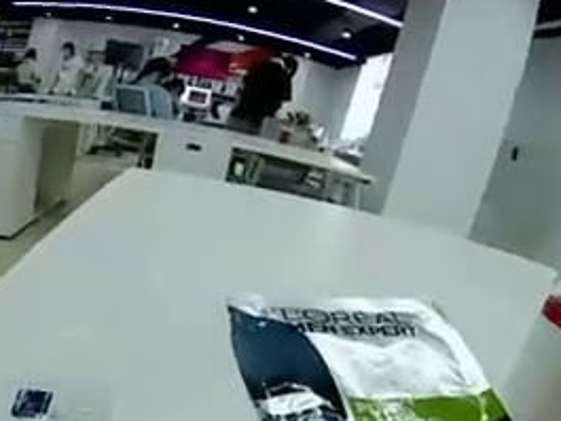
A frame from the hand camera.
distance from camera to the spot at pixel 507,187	3.3m.
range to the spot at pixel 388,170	2.7m.
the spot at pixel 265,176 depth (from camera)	3.0m.
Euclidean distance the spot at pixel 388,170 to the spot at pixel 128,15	4.1m.
